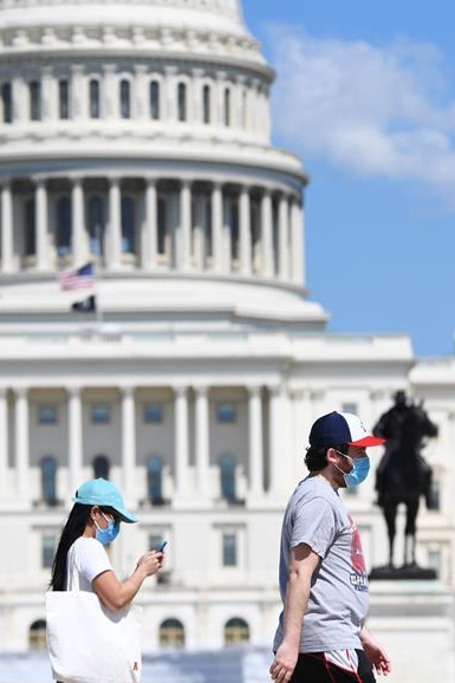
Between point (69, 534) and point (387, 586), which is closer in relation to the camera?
point (69, 534)

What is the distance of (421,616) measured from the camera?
188ft

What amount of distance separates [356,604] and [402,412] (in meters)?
36.9

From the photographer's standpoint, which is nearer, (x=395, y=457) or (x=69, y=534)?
(x=69, y=534)

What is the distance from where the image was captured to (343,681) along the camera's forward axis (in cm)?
2531

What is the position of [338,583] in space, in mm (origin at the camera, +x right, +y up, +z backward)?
(899, -1955, -25344)

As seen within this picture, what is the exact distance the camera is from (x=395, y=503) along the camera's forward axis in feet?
203

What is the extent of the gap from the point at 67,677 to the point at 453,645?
32.3 meters

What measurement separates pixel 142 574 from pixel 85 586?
935 mm

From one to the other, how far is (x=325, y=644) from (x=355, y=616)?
0.35 m

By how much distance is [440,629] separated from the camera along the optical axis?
56982mm

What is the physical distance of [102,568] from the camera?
84.6 ft

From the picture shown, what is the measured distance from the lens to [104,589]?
25.7m

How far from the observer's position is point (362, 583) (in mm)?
25502

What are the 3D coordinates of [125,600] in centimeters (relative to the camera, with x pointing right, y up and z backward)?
(-83, -212, -2564)

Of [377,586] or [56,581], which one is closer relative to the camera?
[56,581]

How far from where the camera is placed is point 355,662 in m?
25.3

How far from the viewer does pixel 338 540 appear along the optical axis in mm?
25354

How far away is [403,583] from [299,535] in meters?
33.0

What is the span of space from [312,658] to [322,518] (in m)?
1.15

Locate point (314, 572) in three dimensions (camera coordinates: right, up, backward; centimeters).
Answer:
(70, -186, -2522)
